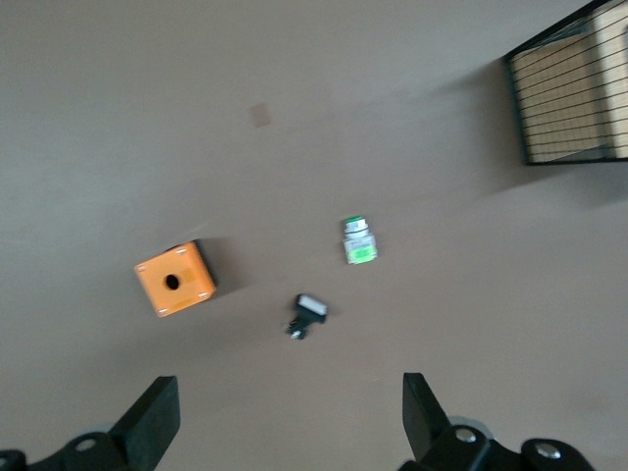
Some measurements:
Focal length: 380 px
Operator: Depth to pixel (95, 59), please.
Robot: Close to 0.505 meters.
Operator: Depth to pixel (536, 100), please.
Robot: Close to 0.522 meters.
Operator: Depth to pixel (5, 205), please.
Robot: Close to 0.535 meters.
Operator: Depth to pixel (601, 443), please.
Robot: Close to 0.633 meters.
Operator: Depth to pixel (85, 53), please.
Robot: Close to 0.504 meters.
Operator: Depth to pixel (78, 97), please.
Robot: Close to 0.513 meters.
